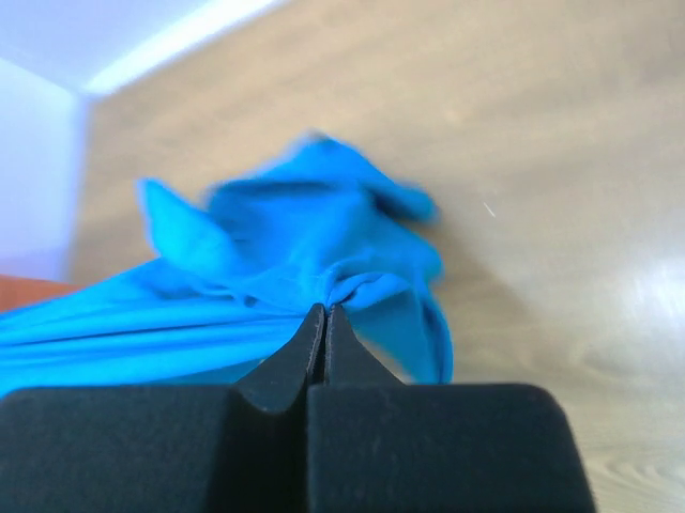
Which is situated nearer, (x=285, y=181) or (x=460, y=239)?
(x=285, y=181)

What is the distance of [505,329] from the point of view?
1.034ft

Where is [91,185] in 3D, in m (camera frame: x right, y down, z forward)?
(-0.409, -0.118, 0.671)

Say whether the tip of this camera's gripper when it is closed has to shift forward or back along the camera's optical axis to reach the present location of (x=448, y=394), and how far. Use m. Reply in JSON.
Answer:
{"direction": "back", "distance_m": 0.116}

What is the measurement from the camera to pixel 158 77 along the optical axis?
619mm

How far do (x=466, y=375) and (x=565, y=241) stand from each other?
125 millimetres

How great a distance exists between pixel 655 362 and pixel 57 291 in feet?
1.968

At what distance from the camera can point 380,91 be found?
1.342 feet

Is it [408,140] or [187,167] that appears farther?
[187,167]

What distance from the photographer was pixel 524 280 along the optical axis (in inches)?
12.34

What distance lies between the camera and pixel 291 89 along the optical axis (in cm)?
47.2

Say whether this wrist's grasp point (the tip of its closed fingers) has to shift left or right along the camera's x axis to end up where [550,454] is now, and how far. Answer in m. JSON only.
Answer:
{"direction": "right", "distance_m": 0.021}

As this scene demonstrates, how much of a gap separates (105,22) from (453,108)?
55.6cm

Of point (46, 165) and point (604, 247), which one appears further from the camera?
point (46, 165)

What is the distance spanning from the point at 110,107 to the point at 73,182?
0.143m

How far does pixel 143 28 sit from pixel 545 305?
667 millimetres

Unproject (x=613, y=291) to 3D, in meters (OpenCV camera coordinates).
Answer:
(0.182, 0.022, 0.283)

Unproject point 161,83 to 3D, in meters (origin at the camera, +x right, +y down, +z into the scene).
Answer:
(-0.272, -0.258, 0.614)

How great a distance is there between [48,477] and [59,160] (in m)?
0.895

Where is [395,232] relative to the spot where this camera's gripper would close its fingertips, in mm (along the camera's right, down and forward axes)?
(44, -40, 169)

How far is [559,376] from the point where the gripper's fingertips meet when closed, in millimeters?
220

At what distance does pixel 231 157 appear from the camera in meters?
0.505

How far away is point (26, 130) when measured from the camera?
0.710m

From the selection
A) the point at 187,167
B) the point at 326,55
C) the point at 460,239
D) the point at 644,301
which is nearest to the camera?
the point at 644,301

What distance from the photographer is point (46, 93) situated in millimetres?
744

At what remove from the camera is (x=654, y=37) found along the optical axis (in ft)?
0.969

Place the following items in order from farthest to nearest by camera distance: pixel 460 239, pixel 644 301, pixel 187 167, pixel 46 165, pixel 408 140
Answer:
1. pixel 46 165
2. pixel 187 167
3. pixel 408 140
4. pixel 460 239
5. pixel 644 301
